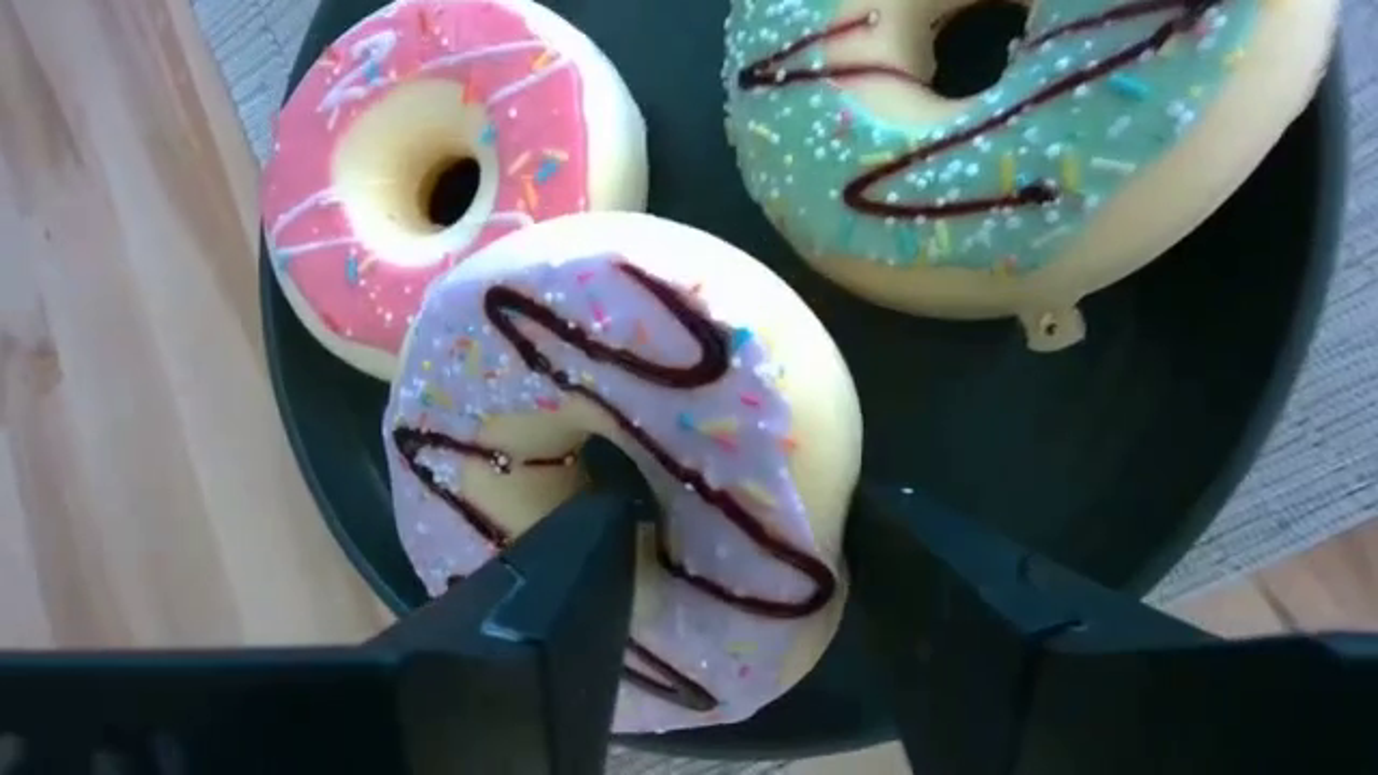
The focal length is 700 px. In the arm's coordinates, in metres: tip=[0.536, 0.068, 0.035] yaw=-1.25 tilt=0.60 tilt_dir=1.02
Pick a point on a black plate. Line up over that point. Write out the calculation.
Black plate: at (1206, 431)
Spot straight below the gripper: (755, 506)
Gap right in the picture ~ 0.065 m
Gap up in the picture ~ 0.012 m
Picture right, in the arm's axes = (cos(yaw), sin(yaw)) = (cos(-1.25), sin(-1.25)) = (0.315, -0.949)
Picture up, in the arm's axes = (-sin(yaw), cos(yaw)) = (0.949, 0.315)
Move = gap right * picture right + gap up * picture up = 0.065 * (0.315, -0.949) + 0.012 * (0.949, 0.315) = (0.032, -0.058) m
Goal = tip + move = (0.536, 0.068) + (0.032, -0.058) = (0.568, 0.010) m
Distance to move = sqrt(0.032**2 + (-0.058)**2) = 0.066 m
Already lined up (within 0.02 m)? 0.066 >= 0.02, so no
